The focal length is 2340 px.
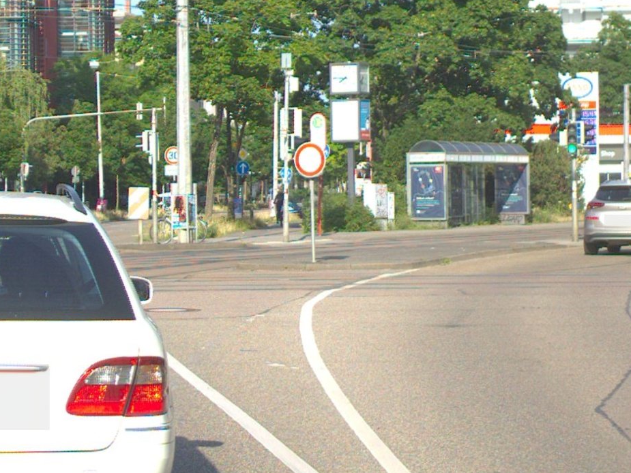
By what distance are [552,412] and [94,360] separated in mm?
8109

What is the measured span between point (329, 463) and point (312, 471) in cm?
47

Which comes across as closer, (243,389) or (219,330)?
(243,389)

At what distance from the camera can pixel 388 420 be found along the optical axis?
15.2 metres

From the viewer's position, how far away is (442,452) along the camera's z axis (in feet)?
44.2

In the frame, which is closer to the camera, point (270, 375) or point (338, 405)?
point (338, 405)

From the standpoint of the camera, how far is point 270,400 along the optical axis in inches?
643

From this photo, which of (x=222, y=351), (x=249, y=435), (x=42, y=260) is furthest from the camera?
(x=222, y=351)

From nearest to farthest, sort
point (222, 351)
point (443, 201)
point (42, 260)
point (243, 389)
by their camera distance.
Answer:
point (42, 260) < point (243, 389) < point (222, 351) < point (443, 201)

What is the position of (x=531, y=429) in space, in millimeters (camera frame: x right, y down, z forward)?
(1366, 1213, 14848)

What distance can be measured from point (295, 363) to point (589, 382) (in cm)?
281

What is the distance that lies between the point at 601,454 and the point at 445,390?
390 cm

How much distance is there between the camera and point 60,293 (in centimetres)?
807

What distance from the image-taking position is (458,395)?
55.1 ft

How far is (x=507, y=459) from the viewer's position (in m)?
13.1

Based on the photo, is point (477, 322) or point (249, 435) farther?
point (477, 322)

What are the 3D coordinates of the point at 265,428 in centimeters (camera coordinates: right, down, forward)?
(-31, 119, 1459)

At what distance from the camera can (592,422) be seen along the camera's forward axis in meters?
15.3

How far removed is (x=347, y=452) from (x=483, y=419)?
2153 mm

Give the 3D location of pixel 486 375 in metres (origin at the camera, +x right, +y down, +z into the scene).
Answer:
(1.36, 1.10, 18.71)

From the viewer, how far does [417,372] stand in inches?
745

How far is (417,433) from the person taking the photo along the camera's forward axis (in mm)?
14320

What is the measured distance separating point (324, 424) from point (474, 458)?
1924 mm
